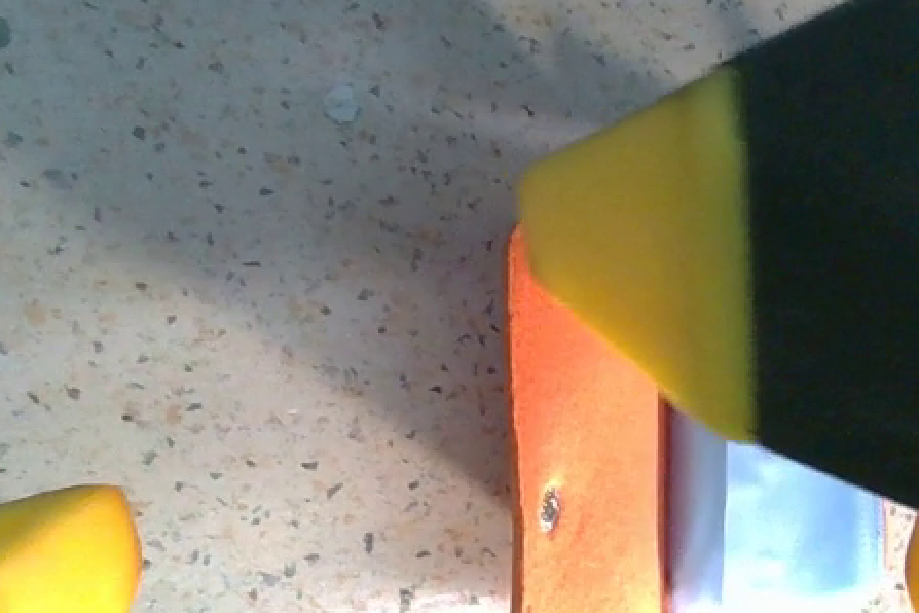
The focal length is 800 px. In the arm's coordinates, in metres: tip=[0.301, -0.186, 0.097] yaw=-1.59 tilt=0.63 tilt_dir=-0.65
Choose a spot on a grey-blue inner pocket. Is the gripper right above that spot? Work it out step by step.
Grey-blue inner pocket: pixel (776, 542)
Spot straight below the gripper: (362, 408)
Offset right in the image ≈ 0.101 m
Offset up in the image ≈ -0.038 m
Image right, in the arm's axes = (cos(yaw), sin(yaw)) = (cos(-1.59), sin(-1.59)) = (-0.019, -1.000)
Image up, in the arm's axes = (-sin(yaw), cos(yaw)) = (1.000, -0.019)
Move = offset right · image right + offset up · image up = 0.101 · (-0.019, -1.000) + (-0.038) · (1.000, -0.019) = (-0.040, -0.100) m
Goal = tip + move = (0.301, -0.186) + (-0.040, -0.100) = (0.261, -0.286) m
Length of the move = √((-0.040)² + (-0.100)²) = 0.108 m
Lined up (within 0.02 m)? 0.108 ≥ 0.02, so no
